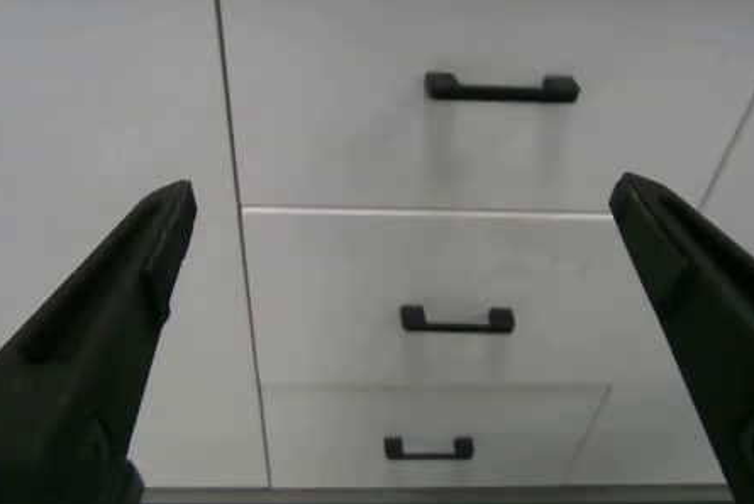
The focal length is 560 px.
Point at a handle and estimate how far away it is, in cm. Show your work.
Location: (559, 92)
Edge pixels: (424, 85), (578, 90)
Size in pixels = √((578 − 424)² + (90 − 85)²) = 154 px
Real size ≈ 10.3 cm
Depth = focal length × real size / size in pixels = 560 × 10.3 / 154 = 37.5 cm
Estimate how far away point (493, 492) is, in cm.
71.8
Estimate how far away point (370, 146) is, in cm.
40.2
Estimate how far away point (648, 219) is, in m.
0.11
